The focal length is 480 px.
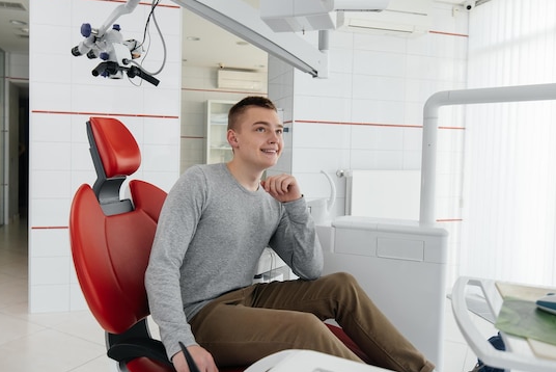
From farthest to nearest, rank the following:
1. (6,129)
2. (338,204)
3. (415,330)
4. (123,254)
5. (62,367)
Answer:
(6,129) > (338,204) > (62,367) > (415,330) > (123,254)

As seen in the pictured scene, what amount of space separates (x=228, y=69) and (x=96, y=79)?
474cm

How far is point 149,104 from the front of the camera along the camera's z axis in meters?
3.43

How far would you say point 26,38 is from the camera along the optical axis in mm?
5938

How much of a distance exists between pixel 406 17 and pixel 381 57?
0.38 metres

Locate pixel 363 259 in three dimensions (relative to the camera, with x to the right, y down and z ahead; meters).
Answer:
(0.35, 0.30, 1.99)

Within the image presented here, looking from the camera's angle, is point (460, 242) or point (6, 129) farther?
point (6, 129)

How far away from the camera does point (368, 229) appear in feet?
6.43

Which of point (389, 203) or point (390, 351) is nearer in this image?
point (390, 351)

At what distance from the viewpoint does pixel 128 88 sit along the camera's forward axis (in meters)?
3.38

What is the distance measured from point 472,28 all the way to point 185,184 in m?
3.50

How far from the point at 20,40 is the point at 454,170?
5.47m

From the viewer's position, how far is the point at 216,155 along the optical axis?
767cm

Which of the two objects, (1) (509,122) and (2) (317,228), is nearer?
(2) (317,228)

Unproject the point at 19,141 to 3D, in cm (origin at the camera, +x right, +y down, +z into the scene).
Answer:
(-484, -82, 878)

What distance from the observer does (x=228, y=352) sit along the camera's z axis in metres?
1.34

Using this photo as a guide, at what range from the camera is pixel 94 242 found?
52.0 inches

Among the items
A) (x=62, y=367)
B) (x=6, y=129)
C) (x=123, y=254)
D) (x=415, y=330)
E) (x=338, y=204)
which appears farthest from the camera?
(x=6, y=129)

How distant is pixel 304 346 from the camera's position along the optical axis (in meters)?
1.24

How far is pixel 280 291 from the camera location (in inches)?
66.4

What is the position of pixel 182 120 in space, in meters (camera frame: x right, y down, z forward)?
(-1.55, -1.06, 7.64)

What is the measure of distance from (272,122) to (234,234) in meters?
0.43

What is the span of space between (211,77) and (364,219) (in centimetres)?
631
